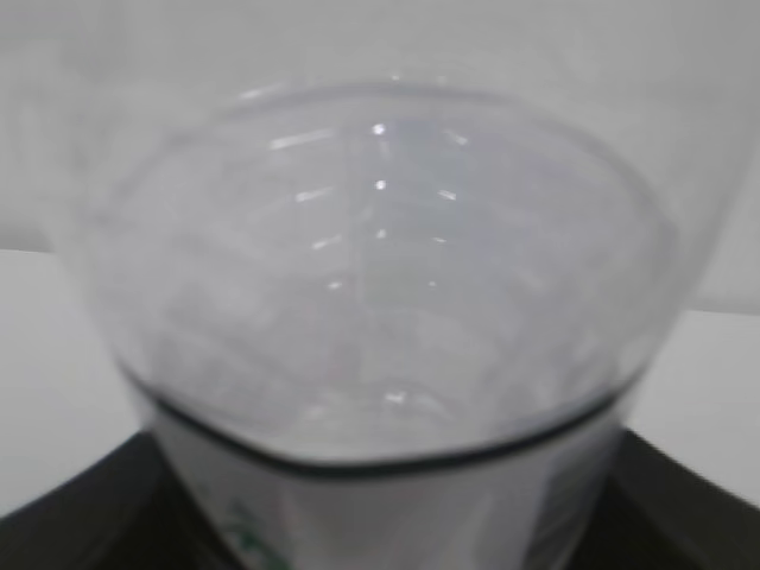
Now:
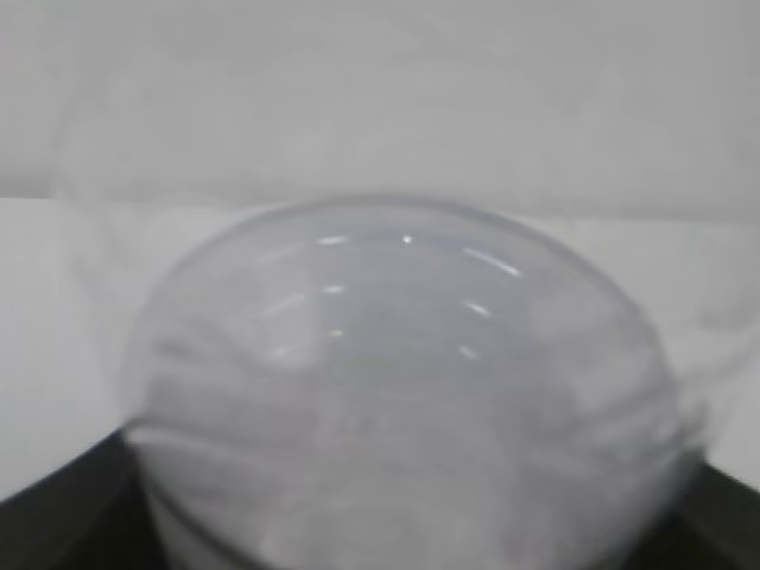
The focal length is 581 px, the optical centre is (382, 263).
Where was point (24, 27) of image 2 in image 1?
[98, 119]
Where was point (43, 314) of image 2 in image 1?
[108, 381]
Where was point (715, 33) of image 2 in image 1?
[711, 155]
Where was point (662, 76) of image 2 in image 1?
[660, 187]
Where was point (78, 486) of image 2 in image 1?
on the gripper
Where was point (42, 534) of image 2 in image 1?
on the gripper
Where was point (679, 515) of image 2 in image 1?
on the gripper
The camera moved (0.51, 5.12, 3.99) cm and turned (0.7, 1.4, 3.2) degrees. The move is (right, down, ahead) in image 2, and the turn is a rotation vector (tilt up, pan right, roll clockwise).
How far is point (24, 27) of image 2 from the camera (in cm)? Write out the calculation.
In image 1: (98, 119)
Lens distortion: small
With the camera's turn undone = (98, 119) rotated by (-0.7, -1.4, -3.2) degrees = (74, 141)
Shift in y = 141 − 27 = 114 px
Pixels from centre = 141 − 263 = -122 px
Depth = (focal length × move down − pixels from centre × move ahead) ÷ shift = (581 × 5.12 − (-122) × 3.99) ÷ 114 = (2974.72 − (-486.78)) ÷ 114 = 3461.5 ÷ 114 = 30.4 cm
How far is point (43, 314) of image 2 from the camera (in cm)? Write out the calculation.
In image 1: (108, 381)
Lens distortion: small
With the camera's turn undone = (108, 381) rotated by (-0.7, -1.4, -3.2) degrees = (97, 406)
Shift in y = 406 − 314 = 92 px
Pixels from centre = 406 − 263 = 143 px
Depth = (focal length × move down − pixels from centre × move ahead) ÷ shift = (581 × 5.12 − 143 × 3.99) ÷ 92 = (2974.72 − 570.57) ÷ 92 = 2404.15 ÷ 92 = 26.1 cm
